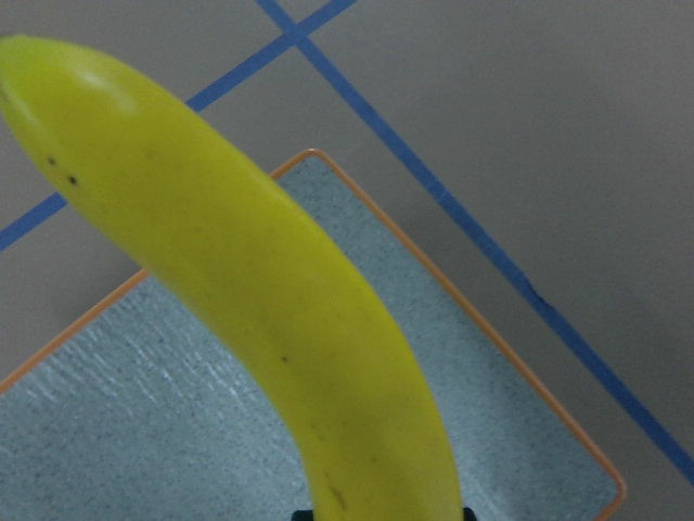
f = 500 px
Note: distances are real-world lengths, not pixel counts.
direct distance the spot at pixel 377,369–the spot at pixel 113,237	7.7 centimetres
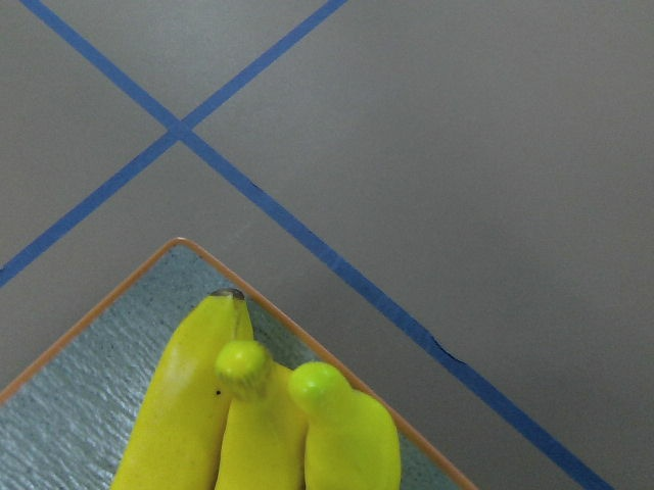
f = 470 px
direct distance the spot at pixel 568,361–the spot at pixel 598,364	1.7 centimetres
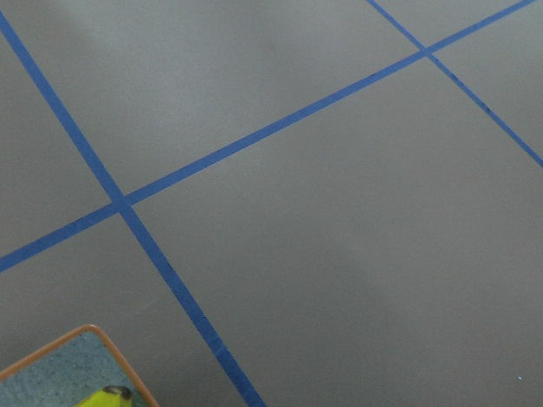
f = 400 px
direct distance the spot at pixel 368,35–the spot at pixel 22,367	46.6 centimetres
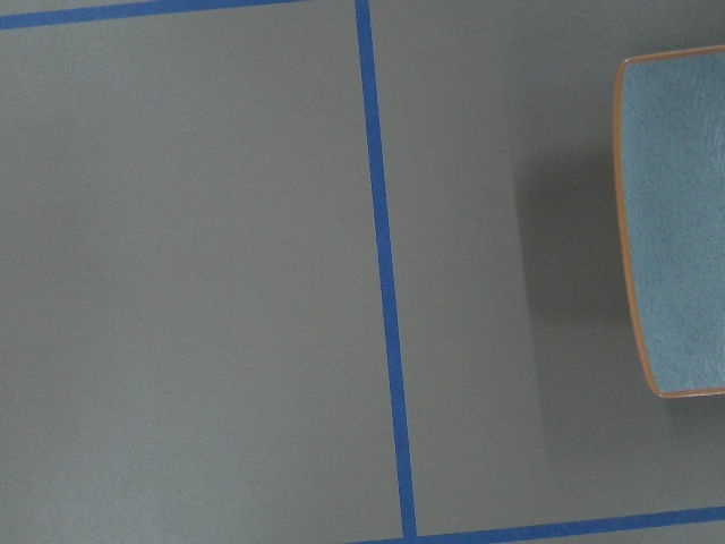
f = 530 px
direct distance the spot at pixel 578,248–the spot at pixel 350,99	19.6 centimetres
